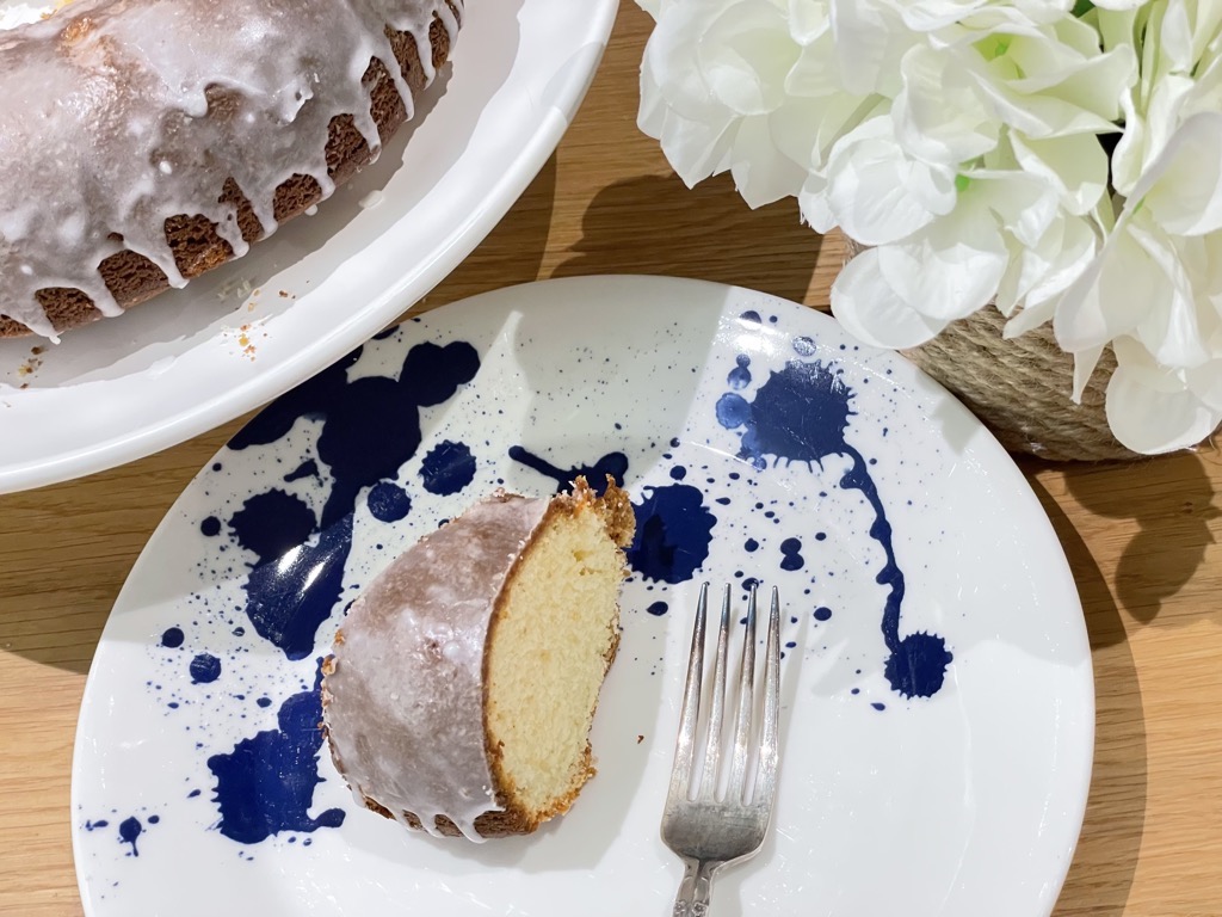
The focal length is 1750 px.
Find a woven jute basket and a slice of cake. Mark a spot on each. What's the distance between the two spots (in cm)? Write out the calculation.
Woven jute basket: pixel (1020, 388), depth: about 42.6 cm
Slice of cake: pixel (481, 664), depth: about 40.9 cm
Gap in the image plane: about 14.5 cm
Depth gap = 42.6 - 40.9 = 1.7 cm
Total distance = sqrt(gap in the image plane^2 + depth gap^2) = sqrt(14.5^2 + 1.7^2) = 14.6 cm
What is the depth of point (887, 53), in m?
0.343
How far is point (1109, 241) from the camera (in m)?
0.341
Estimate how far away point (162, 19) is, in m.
0.411
